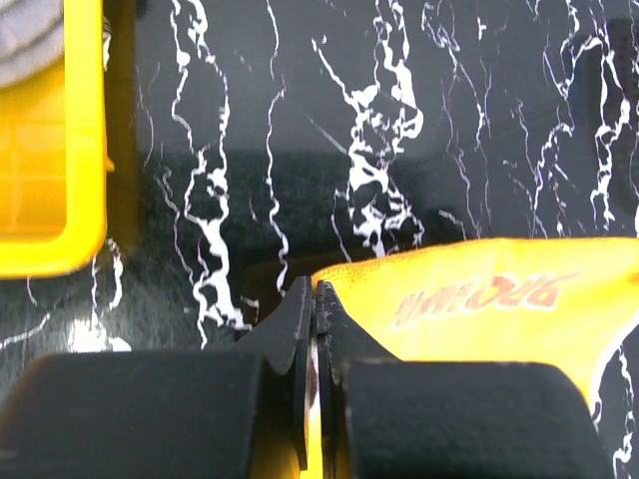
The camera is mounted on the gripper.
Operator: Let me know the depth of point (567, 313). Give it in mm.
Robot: 261
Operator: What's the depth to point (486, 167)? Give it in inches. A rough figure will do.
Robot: 11
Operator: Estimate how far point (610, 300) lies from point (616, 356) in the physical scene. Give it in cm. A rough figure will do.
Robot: 9
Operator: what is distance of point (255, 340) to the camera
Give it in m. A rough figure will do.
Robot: 0.09
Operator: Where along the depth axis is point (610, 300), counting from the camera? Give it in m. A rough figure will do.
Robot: 0.26
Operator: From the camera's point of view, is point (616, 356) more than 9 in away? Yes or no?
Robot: Yes.
